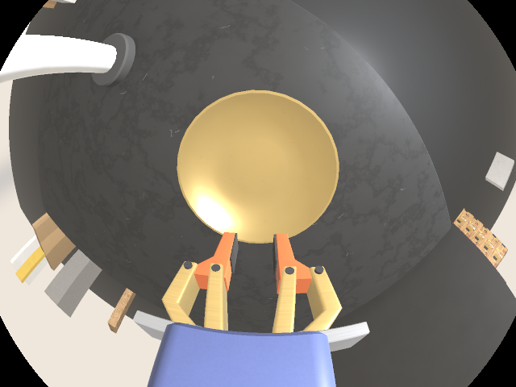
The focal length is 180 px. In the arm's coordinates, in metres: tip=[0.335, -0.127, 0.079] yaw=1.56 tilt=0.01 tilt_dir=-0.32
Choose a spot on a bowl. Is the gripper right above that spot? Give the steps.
Bowl: at (258, 166)
Going straight down, the gripper lands at: (260, 173)
Gap right in the picture: about -0.003 m
Gap up in the picture: about 0.009 m
Picture right, in the arm's axes = (cos(yaw), sin(yaw)) = (cos(1.56), sin(1.56)) = (0.011, 1.000)
Picture up, in the arm's axes = (-sin(yaw), cos(yaw)) = (-1.000, 0.011)
Move = gap right * picture right + gap up * picture up = -0.003 * (0.011, 1.000) + 0.009 * (-1.000, 0.011) = (-0.009, -0.003) m
New position = tip + move = (0.335, -0.127) + (-0.009, -0.003) = (0.326, -0.130) m
Distance to move = sqrt((-0.009)^2 + (-0.003)^2) = 0.009 m
Lined up (within 0.02 m)? 0.009 < 0.02, so yes
